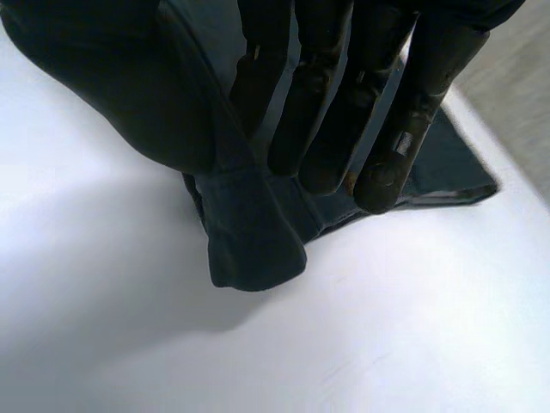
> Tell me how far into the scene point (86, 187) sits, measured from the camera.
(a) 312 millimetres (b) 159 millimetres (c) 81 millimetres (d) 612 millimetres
b
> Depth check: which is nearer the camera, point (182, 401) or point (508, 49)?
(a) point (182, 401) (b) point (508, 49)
a
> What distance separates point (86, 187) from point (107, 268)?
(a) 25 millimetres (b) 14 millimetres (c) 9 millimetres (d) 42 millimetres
d
